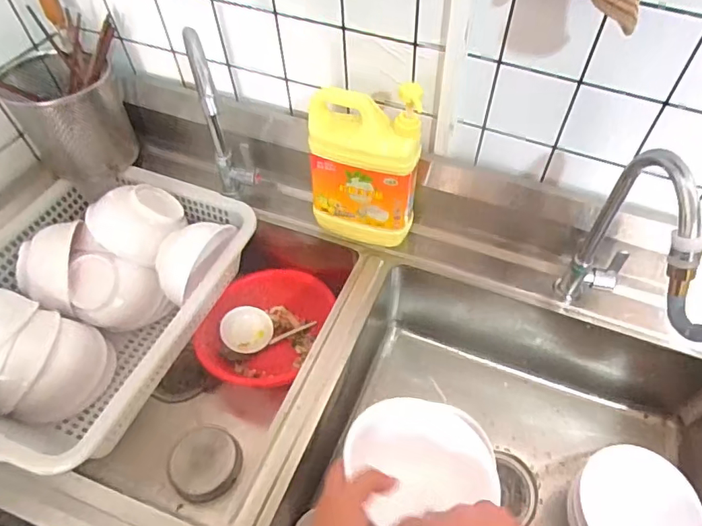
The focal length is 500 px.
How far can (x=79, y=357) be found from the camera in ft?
2.467

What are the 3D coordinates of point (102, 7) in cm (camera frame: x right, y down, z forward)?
(-40.4, -42.1, 86.3)

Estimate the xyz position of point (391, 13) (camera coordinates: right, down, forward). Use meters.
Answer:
(0.052, -0.313, 0.626)

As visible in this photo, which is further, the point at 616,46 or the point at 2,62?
the point at 2,62

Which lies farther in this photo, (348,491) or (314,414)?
(314,414)

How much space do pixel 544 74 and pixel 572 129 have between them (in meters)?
0.083

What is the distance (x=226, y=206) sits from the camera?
844 millimetres

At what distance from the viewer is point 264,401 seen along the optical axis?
860 mm

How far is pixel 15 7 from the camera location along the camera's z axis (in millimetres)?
818

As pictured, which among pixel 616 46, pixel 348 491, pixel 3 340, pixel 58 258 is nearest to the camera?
pixel 348 491

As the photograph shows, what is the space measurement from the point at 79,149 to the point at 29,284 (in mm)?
236

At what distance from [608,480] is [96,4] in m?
1.042

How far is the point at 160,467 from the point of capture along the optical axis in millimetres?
758

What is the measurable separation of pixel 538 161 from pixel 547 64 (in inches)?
5.76

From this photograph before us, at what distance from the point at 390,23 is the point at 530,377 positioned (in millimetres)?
590

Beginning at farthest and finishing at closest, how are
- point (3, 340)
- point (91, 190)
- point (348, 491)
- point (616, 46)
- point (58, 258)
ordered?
point (91, 190)
point (58, 258)
point (3, 340)
point (616, 46)
point (348, 491)

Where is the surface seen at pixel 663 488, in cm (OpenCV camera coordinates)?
(39.1, 28.3, 59.2)

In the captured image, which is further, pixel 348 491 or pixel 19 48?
pixel 19 48

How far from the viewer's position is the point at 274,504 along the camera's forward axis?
0.555 m

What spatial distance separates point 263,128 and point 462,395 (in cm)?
57.8

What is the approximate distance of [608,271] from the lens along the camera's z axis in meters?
0.663

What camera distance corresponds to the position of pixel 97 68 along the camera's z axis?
2.745 feet

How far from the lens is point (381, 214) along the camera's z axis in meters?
0.708
